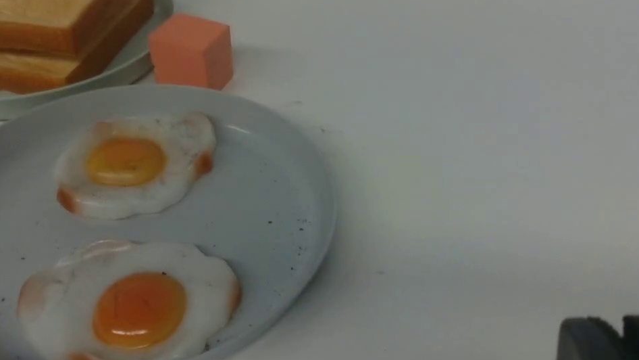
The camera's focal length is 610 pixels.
Input: How far is point (452,205) from the grey plate at (274,185) in mm? Number only.
Output: 94
Input: Quick one: depth of point (604,169) in mm? Number only.
Output: 344
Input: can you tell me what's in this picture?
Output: it shows what look like fried eggs on a grey plate, with bread on another plate and a pinkish-orange cube on a white surface.
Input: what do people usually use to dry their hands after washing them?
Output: a towel
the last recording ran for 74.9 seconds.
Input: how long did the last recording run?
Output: it ran for 74.9 seconds.
Input: Which of point (111,6) and point (452,205) is at the front, depth-wise?
Output: point (452,205)
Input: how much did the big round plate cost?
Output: can't tell from a photo
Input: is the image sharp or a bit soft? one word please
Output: soft
Input: what is distance of the grey plate at (274,185) to the camera
In mm, please. Number only.
Output: 325
